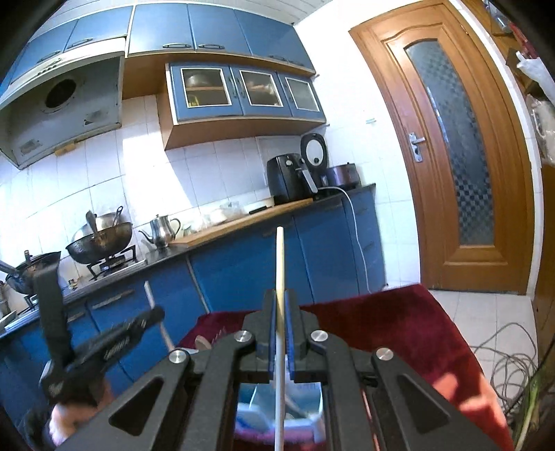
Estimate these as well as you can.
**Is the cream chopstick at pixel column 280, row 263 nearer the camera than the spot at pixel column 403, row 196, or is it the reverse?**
The cream chopstick at pixel column 280, row 263, I think.

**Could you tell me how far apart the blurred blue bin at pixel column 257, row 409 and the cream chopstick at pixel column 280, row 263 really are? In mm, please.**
130 mm or so.

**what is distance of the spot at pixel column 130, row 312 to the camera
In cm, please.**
It's about 50.3 cm away.

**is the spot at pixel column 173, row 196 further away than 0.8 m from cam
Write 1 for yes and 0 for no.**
1

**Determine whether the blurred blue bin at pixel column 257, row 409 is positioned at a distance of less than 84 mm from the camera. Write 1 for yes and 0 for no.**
0

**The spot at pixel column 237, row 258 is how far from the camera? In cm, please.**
73.6 cm, roughly.

